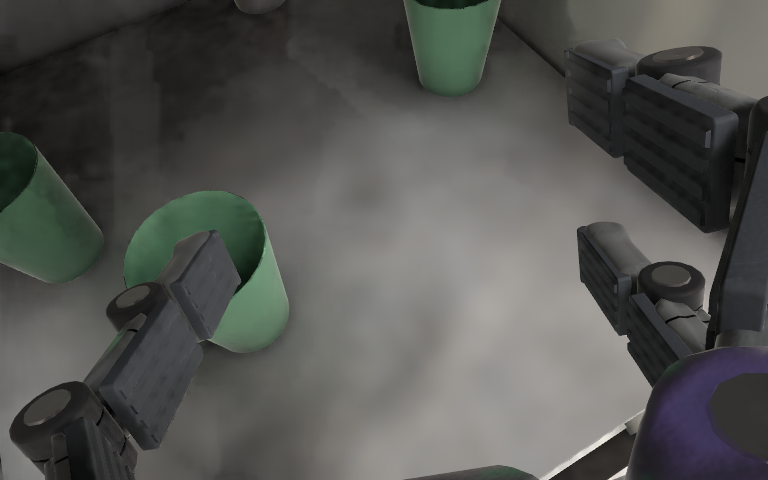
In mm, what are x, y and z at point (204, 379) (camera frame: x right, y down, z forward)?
(-102, 79, 284)

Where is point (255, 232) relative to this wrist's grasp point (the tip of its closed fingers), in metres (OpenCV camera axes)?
(-0.071, -0.002, 0.119)

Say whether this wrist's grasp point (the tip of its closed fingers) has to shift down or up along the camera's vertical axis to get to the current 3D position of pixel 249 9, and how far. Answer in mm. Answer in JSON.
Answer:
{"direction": "up", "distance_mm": 204}

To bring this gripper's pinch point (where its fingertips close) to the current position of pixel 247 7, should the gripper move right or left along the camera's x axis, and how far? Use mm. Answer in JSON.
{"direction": "left", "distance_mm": 125}

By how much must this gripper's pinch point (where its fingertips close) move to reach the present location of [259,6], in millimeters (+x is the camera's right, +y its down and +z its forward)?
(-113, -205, 298)

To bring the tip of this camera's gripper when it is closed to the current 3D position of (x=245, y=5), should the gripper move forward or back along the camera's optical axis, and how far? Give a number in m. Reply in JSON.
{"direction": "forward", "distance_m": 0.298}

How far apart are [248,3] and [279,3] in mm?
28

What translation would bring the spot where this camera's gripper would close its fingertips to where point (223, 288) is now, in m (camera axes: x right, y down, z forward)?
(-0.052, 0.017, 0.006)

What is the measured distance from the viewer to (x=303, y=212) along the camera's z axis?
337 mm

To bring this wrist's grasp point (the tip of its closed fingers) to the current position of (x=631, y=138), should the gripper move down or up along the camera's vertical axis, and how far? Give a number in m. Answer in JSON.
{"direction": "up", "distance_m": 0.018}

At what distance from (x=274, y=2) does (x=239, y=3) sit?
3.1 centimetres

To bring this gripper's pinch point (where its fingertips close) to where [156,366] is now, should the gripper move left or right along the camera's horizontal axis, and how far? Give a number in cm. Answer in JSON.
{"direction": "left", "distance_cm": 5.5}

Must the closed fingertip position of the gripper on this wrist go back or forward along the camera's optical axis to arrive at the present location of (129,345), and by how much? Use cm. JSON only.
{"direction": "back", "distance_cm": 3.6}

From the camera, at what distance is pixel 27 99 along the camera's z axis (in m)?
0.422

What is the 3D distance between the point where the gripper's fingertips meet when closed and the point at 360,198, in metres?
0.194

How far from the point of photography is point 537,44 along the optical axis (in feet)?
1.295

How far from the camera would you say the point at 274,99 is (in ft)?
1.293

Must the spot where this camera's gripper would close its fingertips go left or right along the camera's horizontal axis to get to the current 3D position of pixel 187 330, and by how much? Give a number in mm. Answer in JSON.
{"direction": "left", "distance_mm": 54}

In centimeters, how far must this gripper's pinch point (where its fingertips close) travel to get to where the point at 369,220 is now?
18.2
